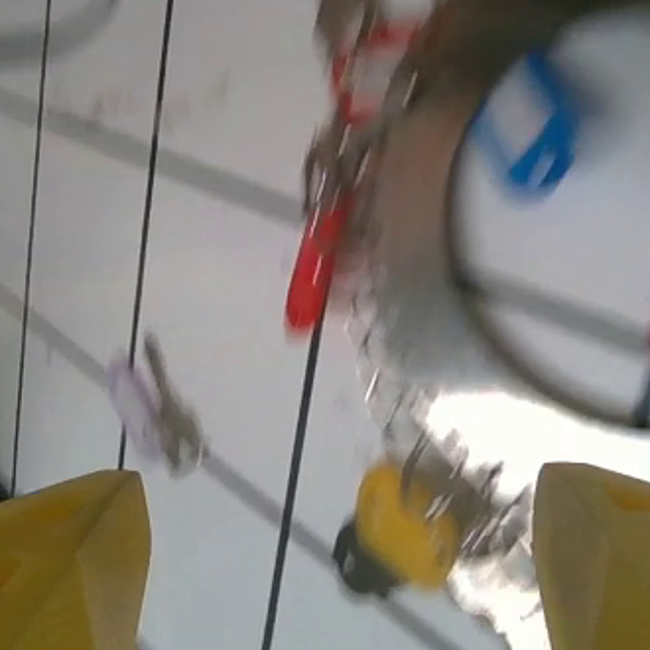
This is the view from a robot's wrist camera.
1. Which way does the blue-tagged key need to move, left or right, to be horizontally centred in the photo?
left
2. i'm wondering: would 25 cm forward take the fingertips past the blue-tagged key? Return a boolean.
true
